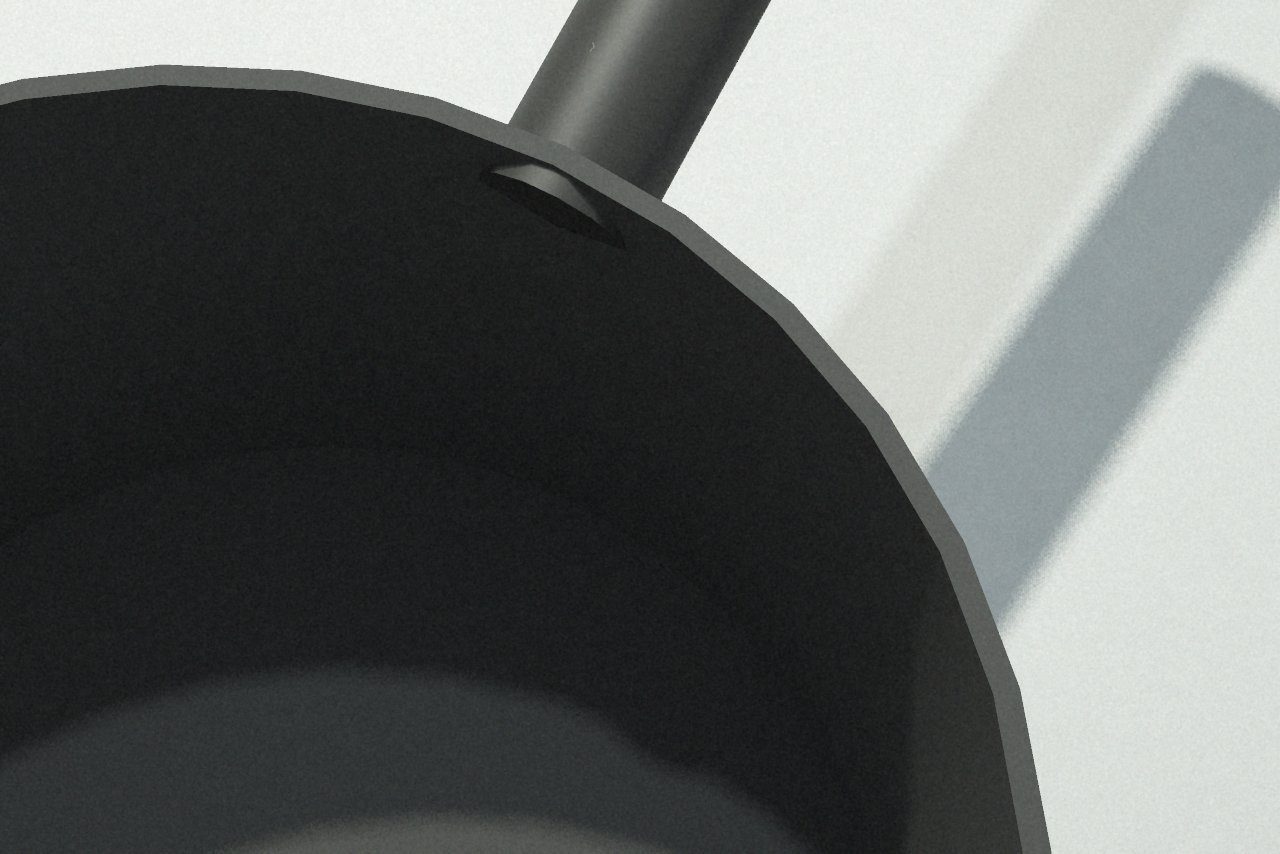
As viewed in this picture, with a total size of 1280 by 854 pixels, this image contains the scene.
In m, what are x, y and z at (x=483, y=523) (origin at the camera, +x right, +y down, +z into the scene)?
(-0.027, 0.017, 0.338)

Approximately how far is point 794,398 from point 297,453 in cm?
13.1

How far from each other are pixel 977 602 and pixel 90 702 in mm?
172

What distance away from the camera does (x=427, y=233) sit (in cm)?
26.8

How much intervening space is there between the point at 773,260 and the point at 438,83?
74 millimetres

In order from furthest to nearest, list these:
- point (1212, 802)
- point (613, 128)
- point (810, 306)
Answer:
point (810, 306), point (1212, 802), point (613, 128)

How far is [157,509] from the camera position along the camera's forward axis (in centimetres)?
34.0

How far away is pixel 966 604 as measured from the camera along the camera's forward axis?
0.705 ft

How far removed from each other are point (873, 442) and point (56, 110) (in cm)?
11.0

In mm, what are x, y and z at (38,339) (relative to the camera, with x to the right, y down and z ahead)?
(-90, -13, 292)

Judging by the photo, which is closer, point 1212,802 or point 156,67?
point 156,67

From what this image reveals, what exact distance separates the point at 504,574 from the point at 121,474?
0.226ft

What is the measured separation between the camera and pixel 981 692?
0.707 feet

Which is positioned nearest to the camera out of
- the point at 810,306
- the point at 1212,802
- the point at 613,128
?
the point at 613,128

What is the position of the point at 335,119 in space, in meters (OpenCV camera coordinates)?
(-0.038, -0.039, 0.246)

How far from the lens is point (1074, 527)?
340mm

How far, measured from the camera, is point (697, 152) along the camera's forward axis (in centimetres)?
37.0

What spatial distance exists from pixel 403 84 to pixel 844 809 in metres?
0.16

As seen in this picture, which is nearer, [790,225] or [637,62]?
[637,62]

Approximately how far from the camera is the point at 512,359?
0.968 ft

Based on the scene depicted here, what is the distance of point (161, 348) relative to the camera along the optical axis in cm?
30.5

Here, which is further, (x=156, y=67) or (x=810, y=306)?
(x=810, y=306)

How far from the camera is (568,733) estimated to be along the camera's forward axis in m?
0.32
